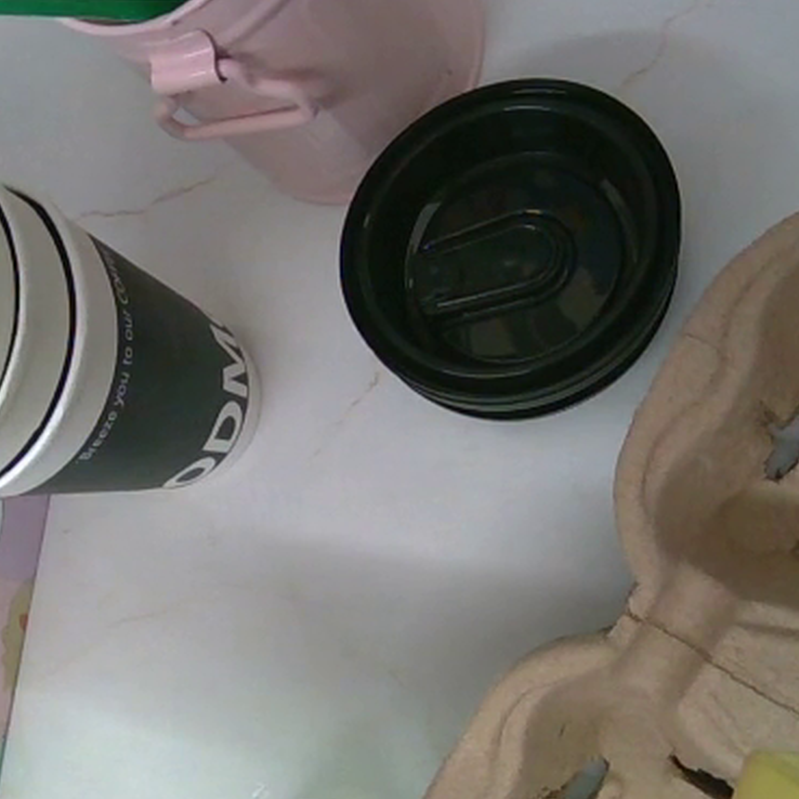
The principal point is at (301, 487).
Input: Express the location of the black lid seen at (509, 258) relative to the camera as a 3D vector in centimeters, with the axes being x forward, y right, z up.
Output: (24.1, 5.9, 6.5)
